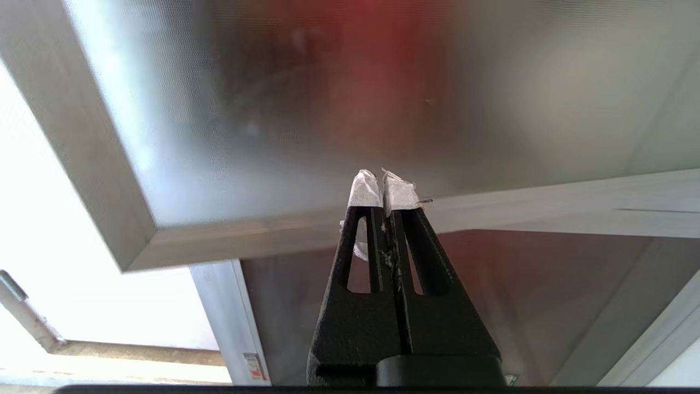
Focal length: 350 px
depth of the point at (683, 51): 10.5in
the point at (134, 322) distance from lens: 36.8in
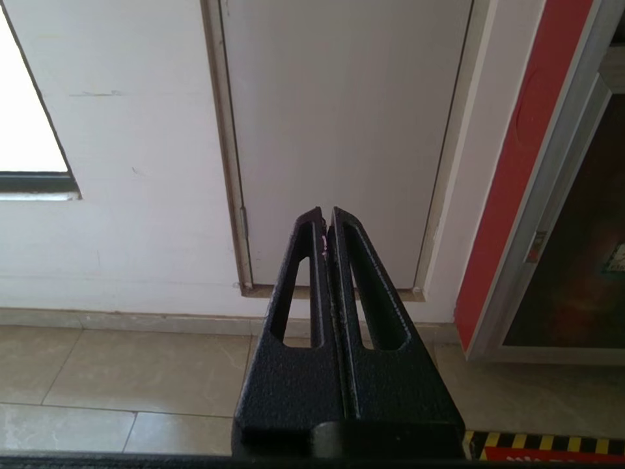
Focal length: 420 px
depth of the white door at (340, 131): 40.6in
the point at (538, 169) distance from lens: 32.9in
